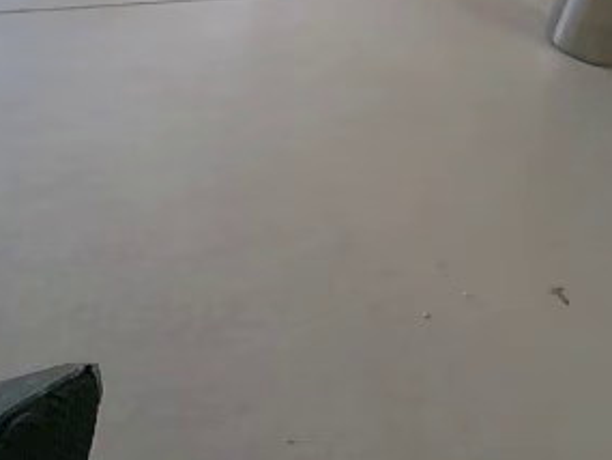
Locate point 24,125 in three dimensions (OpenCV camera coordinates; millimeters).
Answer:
(-83, -30, 253)

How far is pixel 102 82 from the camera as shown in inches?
11.24

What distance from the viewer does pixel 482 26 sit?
0.433m

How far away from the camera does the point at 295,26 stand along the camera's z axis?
0.367 metres

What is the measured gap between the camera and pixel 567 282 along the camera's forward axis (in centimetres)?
25.8

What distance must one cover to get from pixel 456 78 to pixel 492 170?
0.077 metres

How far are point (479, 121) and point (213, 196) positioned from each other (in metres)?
0.133

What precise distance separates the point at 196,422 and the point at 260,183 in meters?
0.100

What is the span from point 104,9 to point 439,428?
218mm

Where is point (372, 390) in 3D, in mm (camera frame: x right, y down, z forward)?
(16, 38, 199)

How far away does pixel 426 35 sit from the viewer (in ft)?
1.316

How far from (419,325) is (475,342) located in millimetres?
15

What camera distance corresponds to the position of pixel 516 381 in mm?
215

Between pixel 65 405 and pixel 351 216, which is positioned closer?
pixel 65 405

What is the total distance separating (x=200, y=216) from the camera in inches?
9.41

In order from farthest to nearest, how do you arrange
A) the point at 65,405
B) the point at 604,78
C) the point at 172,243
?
the point at 604,78 > the point at 172,243 > the point at 65,405

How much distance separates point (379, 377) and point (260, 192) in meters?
0.078

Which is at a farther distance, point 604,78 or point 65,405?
point 604,78

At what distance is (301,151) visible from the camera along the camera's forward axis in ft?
0.925

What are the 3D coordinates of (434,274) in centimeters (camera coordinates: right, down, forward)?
(3.7, 1.3, 24.5)

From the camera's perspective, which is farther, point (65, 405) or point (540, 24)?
point (540, 24)

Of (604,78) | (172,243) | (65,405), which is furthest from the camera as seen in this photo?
(604,78)

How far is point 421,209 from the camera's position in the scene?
0.273 meters
